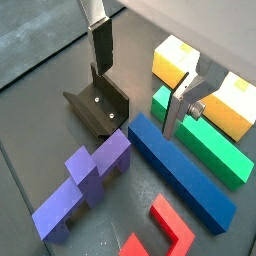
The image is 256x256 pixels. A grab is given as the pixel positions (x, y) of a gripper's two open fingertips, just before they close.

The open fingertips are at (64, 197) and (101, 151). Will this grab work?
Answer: Yes

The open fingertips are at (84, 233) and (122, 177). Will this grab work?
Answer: No

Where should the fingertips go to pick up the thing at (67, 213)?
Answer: [[64, 160], [102, 200]]

